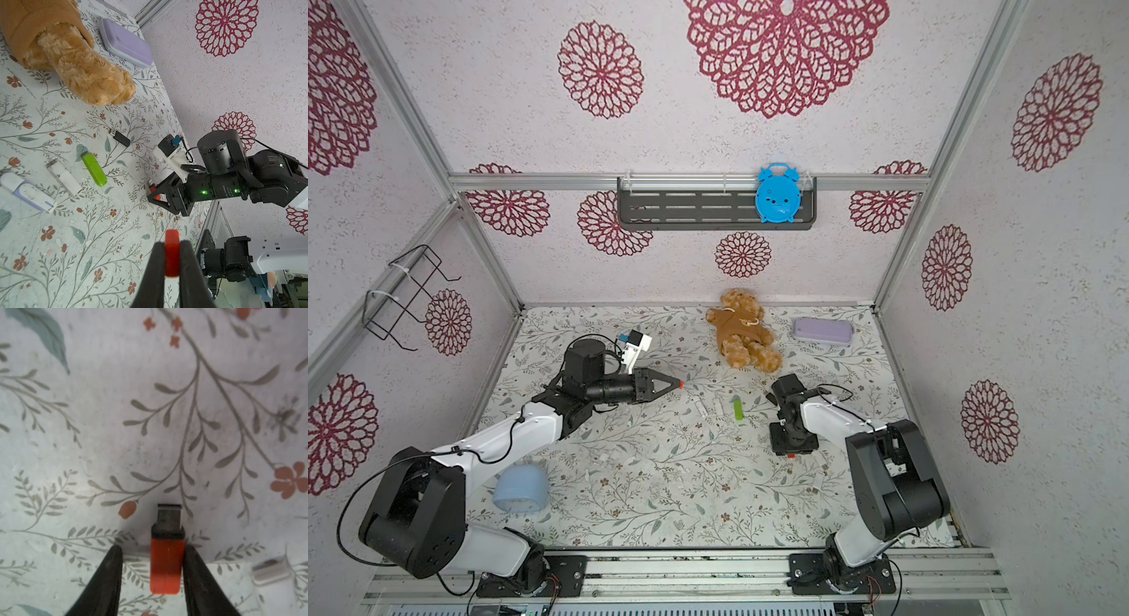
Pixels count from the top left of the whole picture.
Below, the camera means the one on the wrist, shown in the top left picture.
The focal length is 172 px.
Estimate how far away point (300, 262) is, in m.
0.382
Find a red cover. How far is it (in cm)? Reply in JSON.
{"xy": [172, 256], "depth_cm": 8.1}
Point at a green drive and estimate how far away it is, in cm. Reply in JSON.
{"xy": [94, 169], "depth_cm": 30.7}
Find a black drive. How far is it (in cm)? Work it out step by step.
Position in the image: (119, 137)
Edges: (109, 130), (129, 145)
Span in pixels = √((129 − 109)² + (145 − 130)²) = 25 px
True span ≈ 5.4 cm
Distance from the camera = focal length × true span / span in pixels = 172 × 5.4 / 25 = 37.2 cm
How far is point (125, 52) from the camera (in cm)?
46.2
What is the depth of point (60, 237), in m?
0.239
